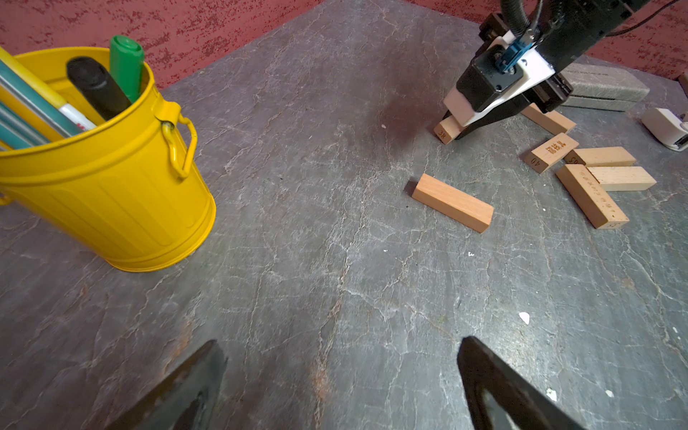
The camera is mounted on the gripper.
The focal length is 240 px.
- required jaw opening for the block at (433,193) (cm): 2.8
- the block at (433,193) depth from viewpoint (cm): 24.6
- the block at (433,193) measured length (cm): 7.7
